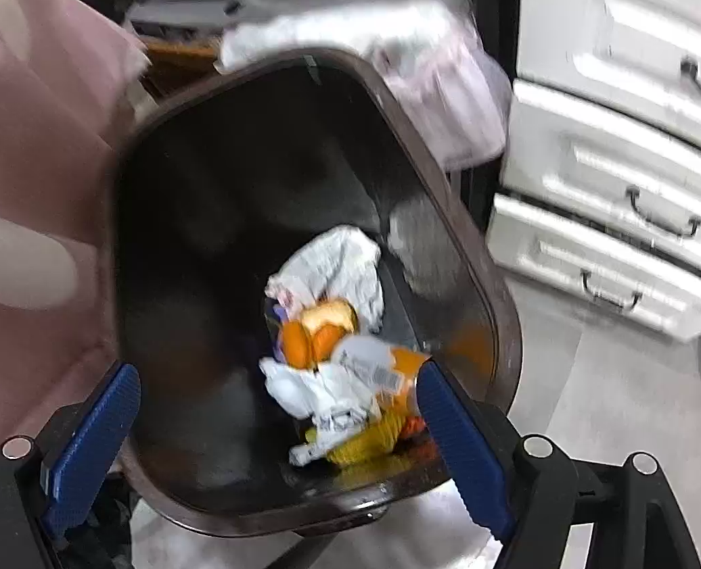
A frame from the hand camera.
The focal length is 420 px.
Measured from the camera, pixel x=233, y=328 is 0.409 m away.
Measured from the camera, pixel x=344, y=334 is 0.420 m away.
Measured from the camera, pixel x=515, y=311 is 0.177 m away.
